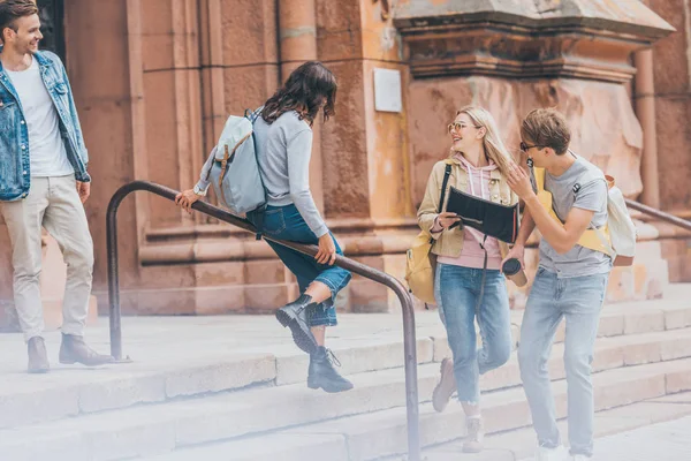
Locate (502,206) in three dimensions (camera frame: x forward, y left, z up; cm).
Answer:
(924, -71, 11)

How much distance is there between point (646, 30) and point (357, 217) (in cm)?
328

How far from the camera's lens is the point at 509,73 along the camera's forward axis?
54.3 feet

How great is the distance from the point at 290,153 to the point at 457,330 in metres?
1.14

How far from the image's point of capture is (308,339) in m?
9.49

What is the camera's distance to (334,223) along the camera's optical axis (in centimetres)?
1604

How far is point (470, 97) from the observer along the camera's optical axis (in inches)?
630

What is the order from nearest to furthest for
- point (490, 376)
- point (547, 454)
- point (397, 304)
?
point (547, 454) → point (490, 376) → point (397, 304)

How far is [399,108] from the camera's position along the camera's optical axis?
16289 millimetres

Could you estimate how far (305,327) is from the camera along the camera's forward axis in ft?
31.0

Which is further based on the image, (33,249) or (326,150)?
(326,150)

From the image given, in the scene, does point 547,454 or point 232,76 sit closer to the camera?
point 547,454

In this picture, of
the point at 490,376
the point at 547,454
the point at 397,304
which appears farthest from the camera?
the point at 397,304

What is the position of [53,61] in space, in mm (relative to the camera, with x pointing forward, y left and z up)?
(10129, 1448, 837)

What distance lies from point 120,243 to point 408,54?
276 cm

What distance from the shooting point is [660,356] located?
13937 millimetres

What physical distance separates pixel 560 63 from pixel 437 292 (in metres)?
7.13

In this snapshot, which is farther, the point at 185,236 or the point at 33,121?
the point at 185,236

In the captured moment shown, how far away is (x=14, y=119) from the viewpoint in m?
9.77

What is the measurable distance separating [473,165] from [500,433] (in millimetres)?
1884

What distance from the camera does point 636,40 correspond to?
57.4 feet

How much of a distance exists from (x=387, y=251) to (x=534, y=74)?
2.04 metres

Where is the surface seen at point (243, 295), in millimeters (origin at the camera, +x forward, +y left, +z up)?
(15999, 798, -510)
